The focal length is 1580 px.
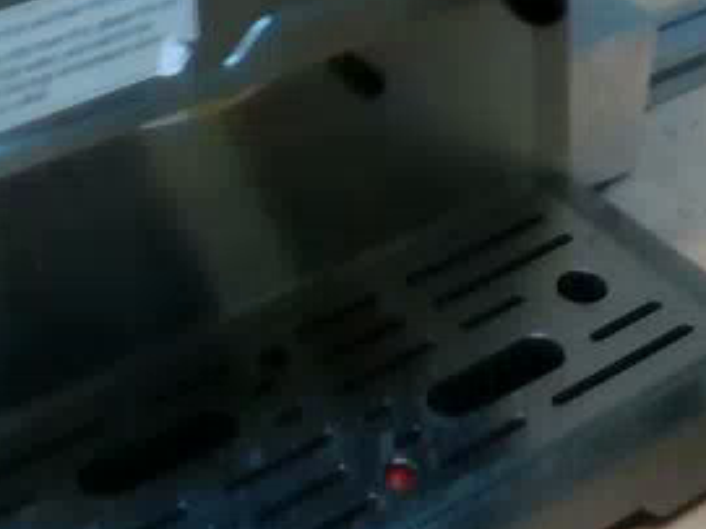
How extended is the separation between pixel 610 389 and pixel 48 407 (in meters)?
0.185

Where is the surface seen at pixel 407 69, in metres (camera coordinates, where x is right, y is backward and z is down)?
(0.019, -0.541, -0.065)

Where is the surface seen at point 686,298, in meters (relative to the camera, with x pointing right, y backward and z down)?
(0.119, -0.562, 0.012)

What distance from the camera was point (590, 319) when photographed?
553mm

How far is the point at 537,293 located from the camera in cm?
56.4

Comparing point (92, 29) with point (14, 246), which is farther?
point (14, 246)

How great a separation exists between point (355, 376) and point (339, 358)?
0.010 metres

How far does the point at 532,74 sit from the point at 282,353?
141 mm

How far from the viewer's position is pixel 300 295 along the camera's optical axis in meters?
0.560

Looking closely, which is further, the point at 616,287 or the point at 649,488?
the point at 616,287

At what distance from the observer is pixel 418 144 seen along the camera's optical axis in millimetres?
564

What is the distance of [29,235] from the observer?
0.481 meters

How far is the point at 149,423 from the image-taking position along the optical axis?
509 mm

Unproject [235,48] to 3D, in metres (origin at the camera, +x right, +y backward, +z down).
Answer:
(-0.024, -0.343, -0.045)

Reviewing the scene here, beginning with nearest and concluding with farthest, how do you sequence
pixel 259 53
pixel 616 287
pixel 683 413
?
pixel 259 53, pixel 683 413, pixel 616 287

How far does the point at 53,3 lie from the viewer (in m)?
0.310

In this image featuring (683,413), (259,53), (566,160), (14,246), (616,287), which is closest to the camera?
(259,53)

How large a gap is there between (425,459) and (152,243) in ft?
0.364

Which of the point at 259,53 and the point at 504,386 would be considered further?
the point at 504,386

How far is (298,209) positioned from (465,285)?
0.067m

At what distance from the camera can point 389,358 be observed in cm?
53.6

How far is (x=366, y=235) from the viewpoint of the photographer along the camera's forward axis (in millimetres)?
572

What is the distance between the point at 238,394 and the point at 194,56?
20.3cm
